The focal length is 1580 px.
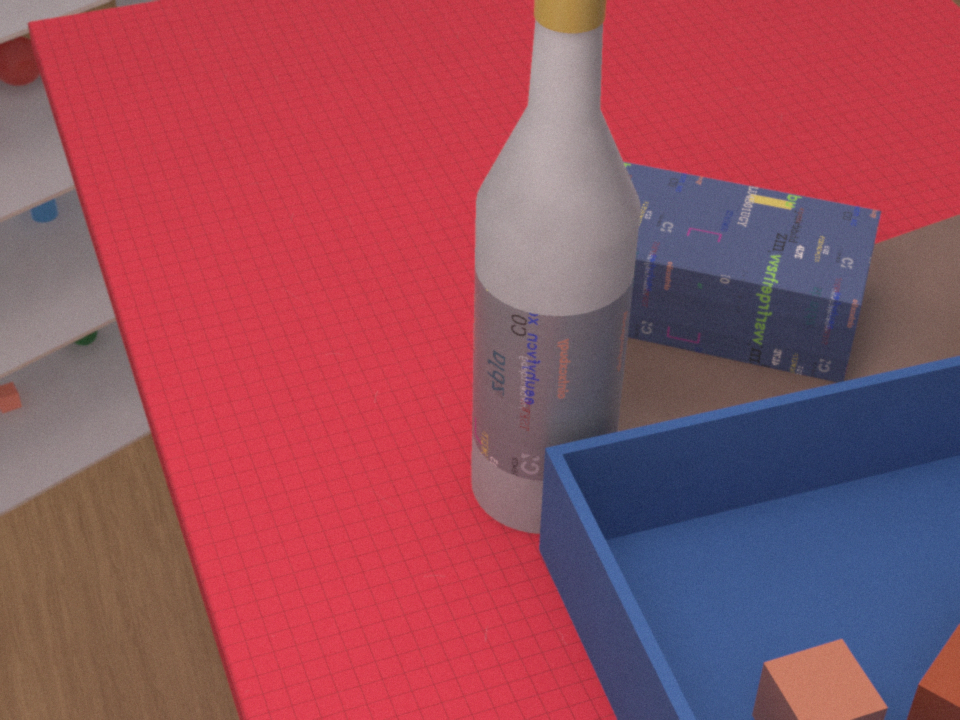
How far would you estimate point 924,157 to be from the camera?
1.092 metres

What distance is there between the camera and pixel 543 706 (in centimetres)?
75.1

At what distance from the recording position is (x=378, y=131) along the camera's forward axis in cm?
110.5

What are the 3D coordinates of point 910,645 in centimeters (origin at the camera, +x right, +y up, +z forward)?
(21.0, -14.0, 77.4)

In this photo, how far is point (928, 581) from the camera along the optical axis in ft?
2.640

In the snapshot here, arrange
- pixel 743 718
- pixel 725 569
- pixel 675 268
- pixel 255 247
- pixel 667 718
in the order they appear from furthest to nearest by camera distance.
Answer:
1. pixel 255 247
2. pixel 675 268
3. pixel 725 569
4. pixel 743 718
5. pixel 667 718

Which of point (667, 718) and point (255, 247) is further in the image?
point (255, 247)

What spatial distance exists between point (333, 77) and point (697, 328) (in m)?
0.380

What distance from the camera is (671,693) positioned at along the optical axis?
2.178ft

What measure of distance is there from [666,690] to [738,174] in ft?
1.629

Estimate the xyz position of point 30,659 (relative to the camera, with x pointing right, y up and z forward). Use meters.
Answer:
(-0.513, -0.342, 1.809)

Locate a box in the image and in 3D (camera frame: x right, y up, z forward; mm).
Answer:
(749, 272), at (152, 49, 895)

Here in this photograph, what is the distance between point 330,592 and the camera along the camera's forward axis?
0.800 meters

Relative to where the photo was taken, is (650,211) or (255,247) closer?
(650,211)

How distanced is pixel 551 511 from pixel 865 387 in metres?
0.174

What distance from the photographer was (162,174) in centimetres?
106.3

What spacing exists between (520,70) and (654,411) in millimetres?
369

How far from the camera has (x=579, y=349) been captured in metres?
0.744
